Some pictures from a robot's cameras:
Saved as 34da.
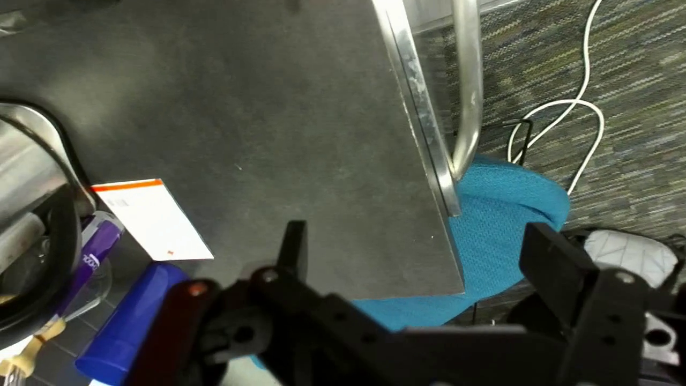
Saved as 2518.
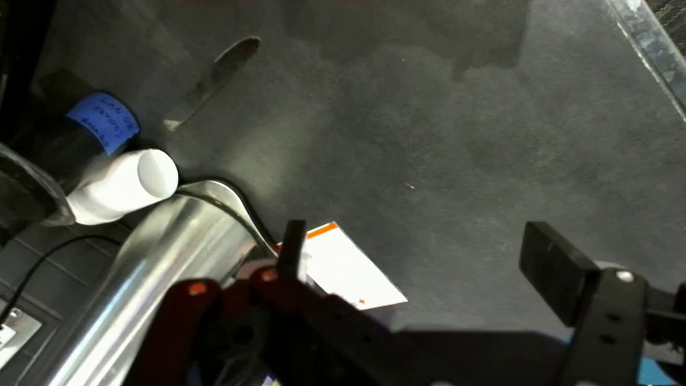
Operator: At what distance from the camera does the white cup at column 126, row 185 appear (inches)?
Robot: Approximately 15.8 inches.
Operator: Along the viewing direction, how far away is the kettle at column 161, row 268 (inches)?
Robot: Approximately 15.5 inches.
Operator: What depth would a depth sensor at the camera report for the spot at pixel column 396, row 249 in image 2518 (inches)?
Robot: Approximately 16.6 inches.
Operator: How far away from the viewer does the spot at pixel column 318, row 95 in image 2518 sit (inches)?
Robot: Approximately 12.8 inches.
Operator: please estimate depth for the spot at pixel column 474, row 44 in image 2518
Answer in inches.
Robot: Approximately 10.3 inches.
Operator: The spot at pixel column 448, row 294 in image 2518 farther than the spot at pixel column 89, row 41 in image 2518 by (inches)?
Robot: Approximately 3.2 inches.
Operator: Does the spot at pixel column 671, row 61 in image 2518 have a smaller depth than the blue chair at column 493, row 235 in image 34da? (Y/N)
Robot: Y.
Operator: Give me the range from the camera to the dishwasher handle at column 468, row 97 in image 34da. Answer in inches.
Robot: Approximately 16.2 inches.
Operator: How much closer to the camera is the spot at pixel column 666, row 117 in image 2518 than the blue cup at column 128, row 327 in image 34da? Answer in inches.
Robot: 9.2 inches.
